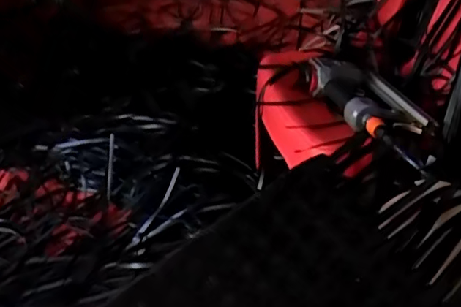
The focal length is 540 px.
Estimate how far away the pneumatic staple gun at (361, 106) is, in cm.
90.3
